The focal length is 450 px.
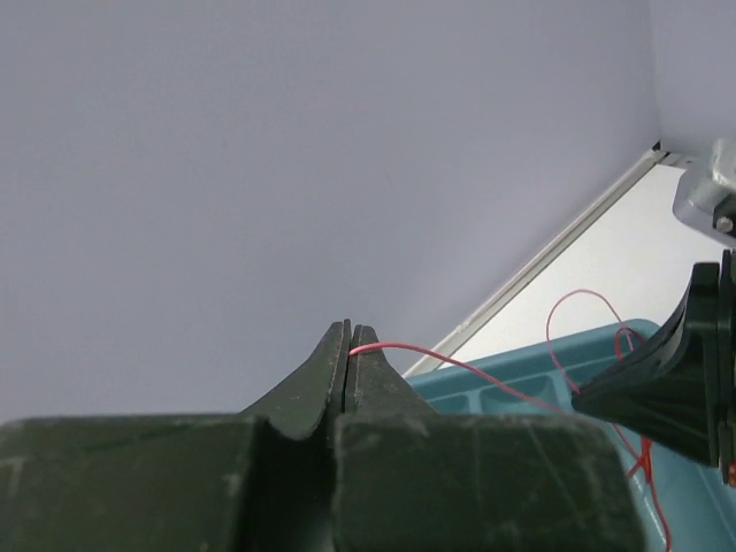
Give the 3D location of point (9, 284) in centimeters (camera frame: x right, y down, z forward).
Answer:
(-37.5, 0.2, 46.2)

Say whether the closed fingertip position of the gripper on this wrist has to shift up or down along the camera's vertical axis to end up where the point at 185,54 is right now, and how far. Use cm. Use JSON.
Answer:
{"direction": "up", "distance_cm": 24.7}

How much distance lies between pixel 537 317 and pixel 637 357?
520mm

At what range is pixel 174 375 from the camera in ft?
1.970

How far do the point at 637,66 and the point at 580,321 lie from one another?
458 millimetres

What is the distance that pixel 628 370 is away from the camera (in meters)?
0.255

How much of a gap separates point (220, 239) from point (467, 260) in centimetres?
41.6

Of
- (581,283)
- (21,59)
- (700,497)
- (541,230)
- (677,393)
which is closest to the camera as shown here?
(677,393)

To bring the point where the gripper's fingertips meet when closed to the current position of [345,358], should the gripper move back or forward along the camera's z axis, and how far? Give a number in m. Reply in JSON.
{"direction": "back", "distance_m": 0.040}

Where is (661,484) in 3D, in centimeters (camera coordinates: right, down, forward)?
(33.5, 23.3, 51.3)

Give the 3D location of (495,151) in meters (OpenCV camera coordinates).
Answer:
(0.193, -0.205, 0.701)

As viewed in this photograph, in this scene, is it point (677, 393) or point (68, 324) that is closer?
point (677, 393)

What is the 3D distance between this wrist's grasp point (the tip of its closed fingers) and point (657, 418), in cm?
19.7

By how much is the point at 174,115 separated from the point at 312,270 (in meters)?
0.261

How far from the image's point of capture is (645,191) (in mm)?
825

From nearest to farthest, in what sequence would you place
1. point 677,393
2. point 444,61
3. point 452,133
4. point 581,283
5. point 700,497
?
1. point 677,393
2. point 700,497
3. point 444,61
4. point 452,133
5. point 581,283

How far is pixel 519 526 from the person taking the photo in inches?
1.17

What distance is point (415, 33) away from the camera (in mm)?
559

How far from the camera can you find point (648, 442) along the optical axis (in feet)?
1.785

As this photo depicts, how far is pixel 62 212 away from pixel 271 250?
0.759 ft

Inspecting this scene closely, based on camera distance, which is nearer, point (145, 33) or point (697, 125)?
point (145, 33)

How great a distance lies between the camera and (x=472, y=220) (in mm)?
741

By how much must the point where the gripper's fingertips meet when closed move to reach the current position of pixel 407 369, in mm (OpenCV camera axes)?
(72, 142, 671)

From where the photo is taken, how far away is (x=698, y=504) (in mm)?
473

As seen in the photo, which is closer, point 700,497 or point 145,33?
point 145,33

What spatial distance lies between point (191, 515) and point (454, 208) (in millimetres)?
709

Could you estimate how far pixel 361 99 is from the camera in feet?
1.841
